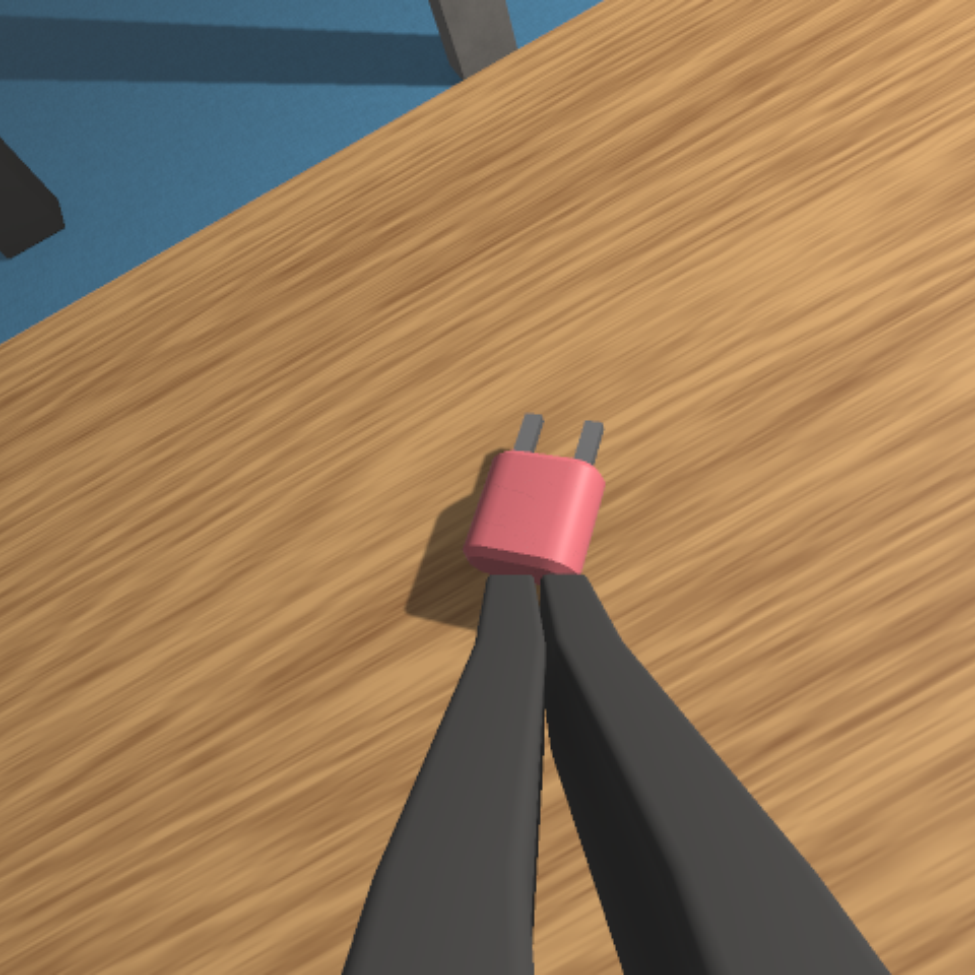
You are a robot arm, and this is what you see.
**What is the lateral distance, with direction, from the gripper tips to the plug? In cm, please. Count right as positive.**
0.7

**How far is the plug beyond where the jaws currently end, along the gripper axis? In cm, please.**
10.3

**From fingertips to the spot at pixel x=486, y=200, what's the distance? In cm, please.**
25.8

